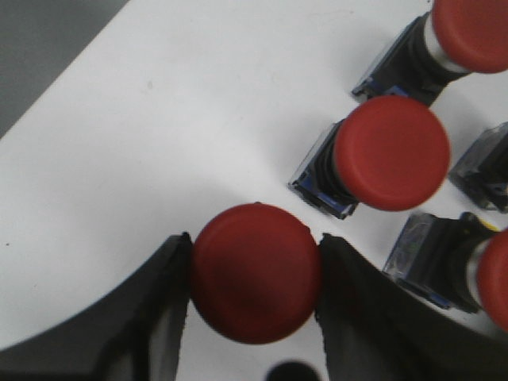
Can the hand, opened 94 mm, get around the red button at (256,271)?
Options: Yes | No
Answer:
Yes
Depth estimate for the red button at (256,271), please.
Options: 237 mm | 81 mm | 116 mm | 166 mm
Answer:
116 mm
